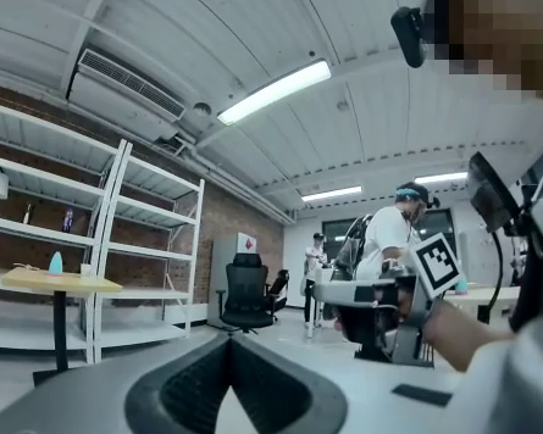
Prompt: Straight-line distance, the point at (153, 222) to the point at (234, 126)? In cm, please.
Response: ~156.0 centimeters

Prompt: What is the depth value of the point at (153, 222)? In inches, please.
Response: ~77.7 inches

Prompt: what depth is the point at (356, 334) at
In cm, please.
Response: ~22.8 centimeters

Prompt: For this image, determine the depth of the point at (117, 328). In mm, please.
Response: ~1199 millimeters

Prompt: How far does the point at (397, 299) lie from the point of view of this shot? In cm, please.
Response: ~20.3 centimeters

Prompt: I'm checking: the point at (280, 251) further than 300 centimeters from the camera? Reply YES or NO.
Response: YES

